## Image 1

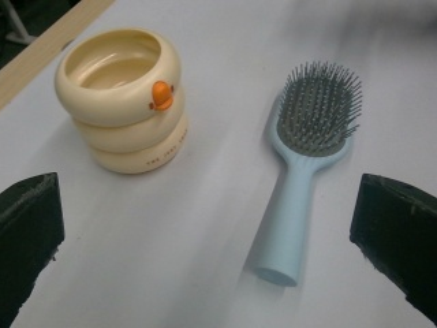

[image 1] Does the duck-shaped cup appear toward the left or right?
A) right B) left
B)
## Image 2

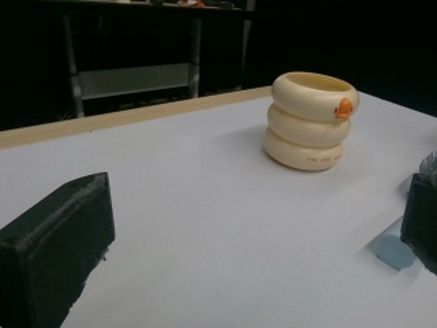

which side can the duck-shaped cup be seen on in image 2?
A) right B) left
A)
